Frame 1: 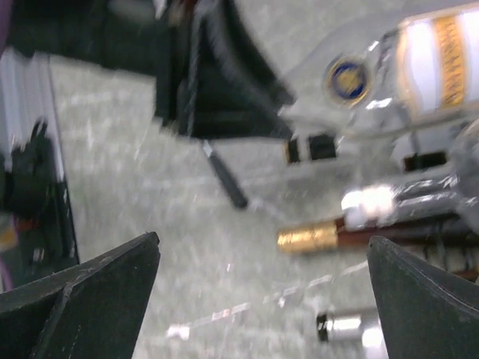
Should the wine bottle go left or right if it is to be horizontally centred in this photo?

left

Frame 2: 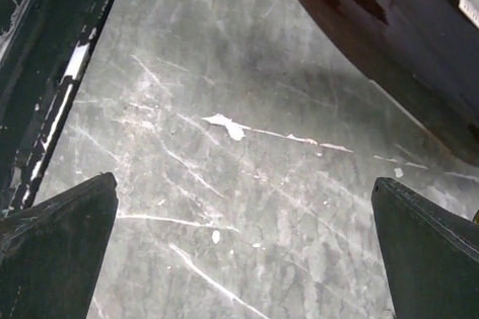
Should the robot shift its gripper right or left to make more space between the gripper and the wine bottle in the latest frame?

left

